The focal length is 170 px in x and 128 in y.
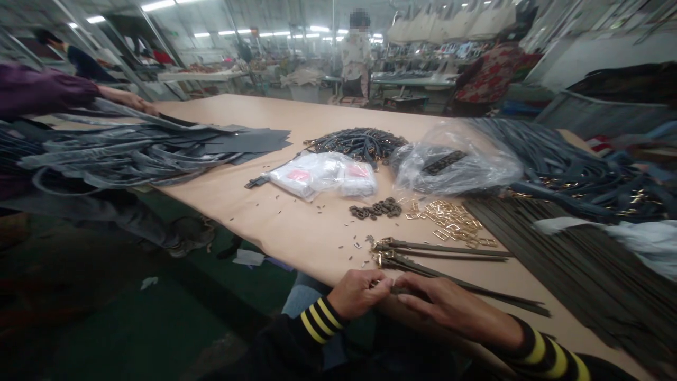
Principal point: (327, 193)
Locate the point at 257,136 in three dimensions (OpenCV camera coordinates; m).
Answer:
(-0.327, -0.352, 0.781)

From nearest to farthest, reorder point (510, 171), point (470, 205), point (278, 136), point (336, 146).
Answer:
1. point (510, 171)
2. point (470, 205)
3. point (336, 146)
4. point (278, 136)

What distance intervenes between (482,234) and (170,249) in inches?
60.21

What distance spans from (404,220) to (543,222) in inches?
10.91

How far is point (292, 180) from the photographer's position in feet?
1.543

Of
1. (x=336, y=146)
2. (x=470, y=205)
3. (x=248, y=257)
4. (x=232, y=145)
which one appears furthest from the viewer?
(x=248, y=257)

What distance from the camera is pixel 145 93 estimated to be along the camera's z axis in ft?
10.536

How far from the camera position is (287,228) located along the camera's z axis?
392mm

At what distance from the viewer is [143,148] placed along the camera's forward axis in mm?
545

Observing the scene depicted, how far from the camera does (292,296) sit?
1.119 ft

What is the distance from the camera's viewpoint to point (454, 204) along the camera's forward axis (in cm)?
43.9

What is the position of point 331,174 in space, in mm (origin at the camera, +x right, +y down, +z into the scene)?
(10, -69, 468)

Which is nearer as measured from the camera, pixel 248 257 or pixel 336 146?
pixel 336 146

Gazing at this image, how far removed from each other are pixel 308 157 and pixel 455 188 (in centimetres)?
42.6

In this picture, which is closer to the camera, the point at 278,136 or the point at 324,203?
the point at 324,203

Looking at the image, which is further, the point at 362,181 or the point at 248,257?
the point at 248,257

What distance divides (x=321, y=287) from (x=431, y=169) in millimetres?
506

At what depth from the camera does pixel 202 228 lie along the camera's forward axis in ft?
4.227

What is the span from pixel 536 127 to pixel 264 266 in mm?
1632

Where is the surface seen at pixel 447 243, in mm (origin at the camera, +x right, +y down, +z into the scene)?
(252, 140, 354)

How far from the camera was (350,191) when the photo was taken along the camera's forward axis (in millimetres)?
448

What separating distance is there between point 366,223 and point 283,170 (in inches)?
12.55

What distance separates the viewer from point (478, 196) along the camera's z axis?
0.448 meters
